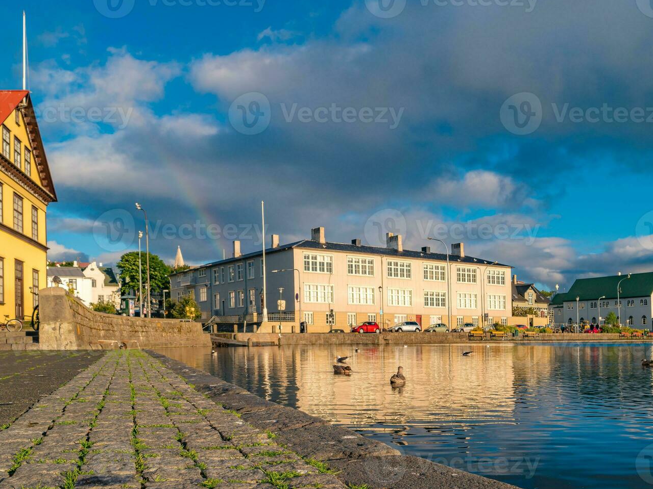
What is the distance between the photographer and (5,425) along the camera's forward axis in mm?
7865

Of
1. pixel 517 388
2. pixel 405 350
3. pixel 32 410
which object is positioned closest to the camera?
pixel 32 410

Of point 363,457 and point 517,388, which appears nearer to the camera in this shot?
point 363,457

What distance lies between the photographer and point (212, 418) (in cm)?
872

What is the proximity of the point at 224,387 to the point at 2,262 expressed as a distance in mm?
28301

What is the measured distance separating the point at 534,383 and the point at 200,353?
99.1ft

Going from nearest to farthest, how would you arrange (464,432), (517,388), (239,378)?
(464,432)
(517,388)
(239,378)

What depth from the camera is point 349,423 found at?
12615 mm

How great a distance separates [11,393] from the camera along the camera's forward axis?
1137 centimetres

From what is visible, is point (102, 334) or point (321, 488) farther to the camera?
point (102, 334)

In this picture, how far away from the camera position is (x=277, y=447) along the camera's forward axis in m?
6.76

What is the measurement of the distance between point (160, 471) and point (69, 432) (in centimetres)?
229

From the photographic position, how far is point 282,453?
21.2 feet

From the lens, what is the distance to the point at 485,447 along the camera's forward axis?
10.1m

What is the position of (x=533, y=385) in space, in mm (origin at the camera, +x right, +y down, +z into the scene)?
(6645, 4528, 20816)

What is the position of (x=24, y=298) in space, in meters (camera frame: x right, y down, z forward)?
(-18.36, 3.27, 40.84)

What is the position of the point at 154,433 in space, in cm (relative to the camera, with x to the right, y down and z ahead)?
(-193, 213, 750)

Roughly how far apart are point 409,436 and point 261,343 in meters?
52.6

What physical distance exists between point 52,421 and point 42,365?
39.1ft

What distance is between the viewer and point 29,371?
658 inches

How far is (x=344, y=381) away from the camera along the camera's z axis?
894 inches

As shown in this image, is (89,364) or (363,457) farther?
(89,364)

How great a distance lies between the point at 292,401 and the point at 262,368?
46.3ft
